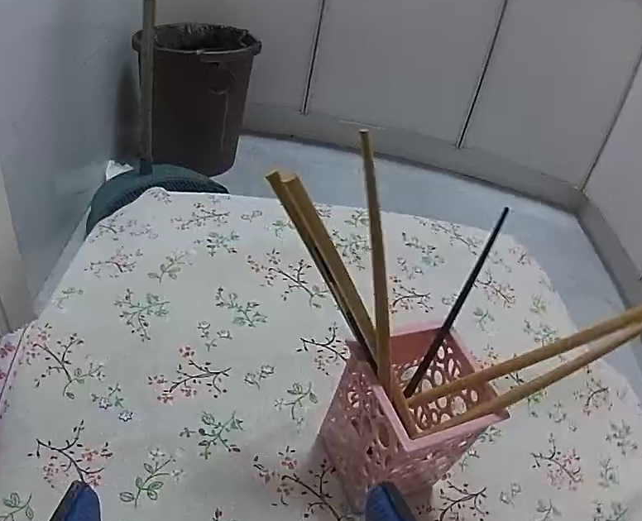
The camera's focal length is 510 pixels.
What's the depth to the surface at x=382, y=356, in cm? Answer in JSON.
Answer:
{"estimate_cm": 27.2}
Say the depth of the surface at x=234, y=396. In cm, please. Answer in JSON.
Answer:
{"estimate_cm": 35.7}
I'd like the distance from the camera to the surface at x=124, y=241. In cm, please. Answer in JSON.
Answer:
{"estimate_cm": 47.6}
